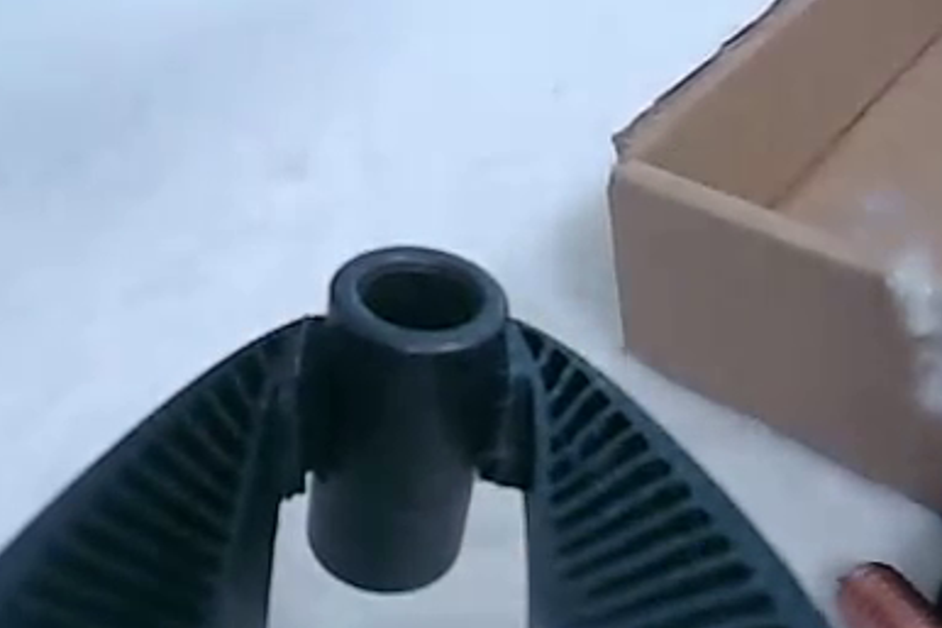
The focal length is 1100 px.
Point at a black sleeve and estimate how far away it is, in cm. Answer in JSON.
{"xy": [401, 460], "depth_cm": 11.7}
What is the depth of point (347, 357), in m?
0.113
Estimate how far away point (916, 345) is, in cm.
14.2
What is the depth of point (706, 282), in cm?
16.4
